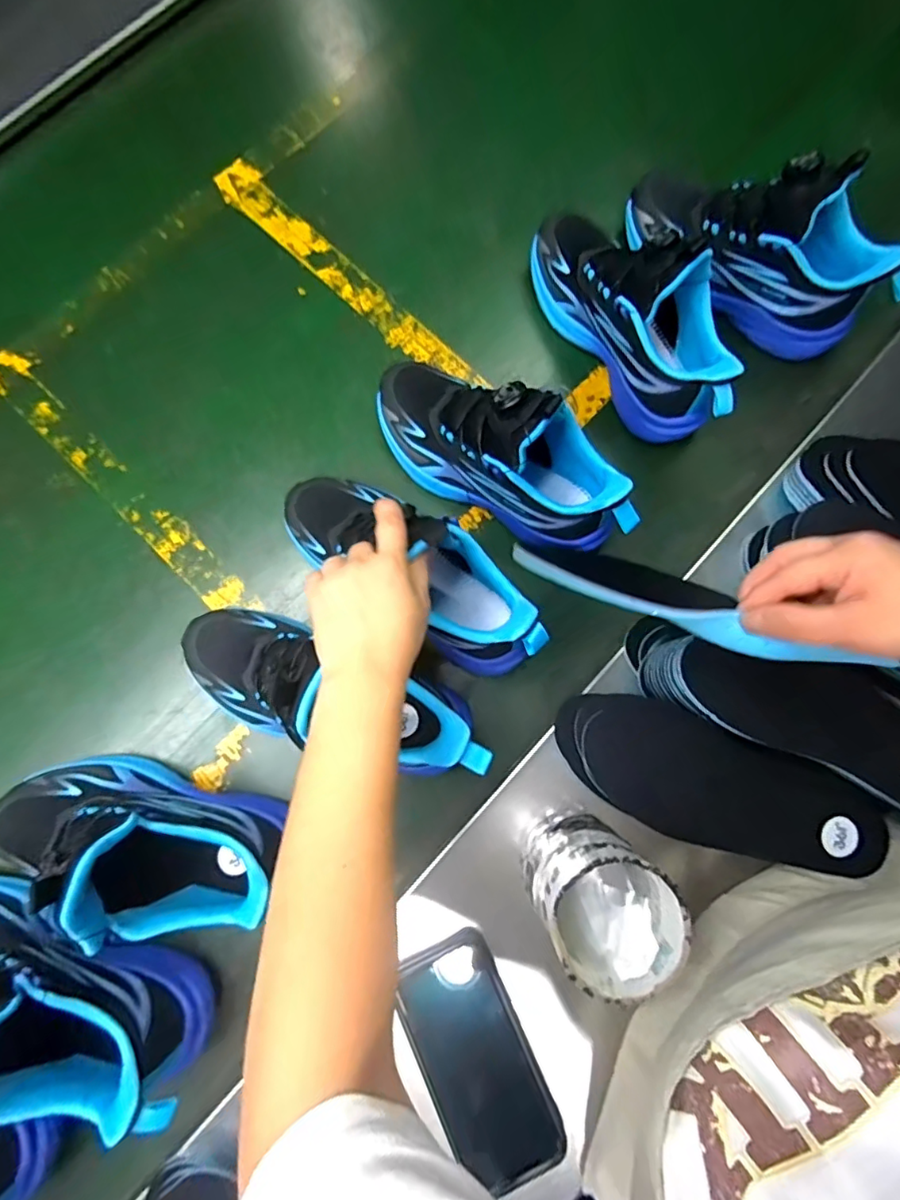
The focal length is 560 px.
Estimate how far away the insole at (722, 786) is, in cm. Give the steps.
Opposite edges: (556, 722), (884, 860)
Real size parallel to the image plane ~ 26.5 cm
Size in the image = sqrt((884 - 556)**2 + (860 - 722)**2) = 356 px
Depth = focal length * real size / size in the image = 560 * 26.5 / 356 = 41.7 cm
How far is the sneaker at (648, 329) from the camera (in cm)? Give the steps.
Opposite edges: (655, 245), (655, 444)
Real size parallel to the image plane ~ 17.6 cm
Size in the image = 444 - 245 = 199 px
Depth = focal length * real size / size in the image = 560 * 17.6 / 199 = 49.5 cm
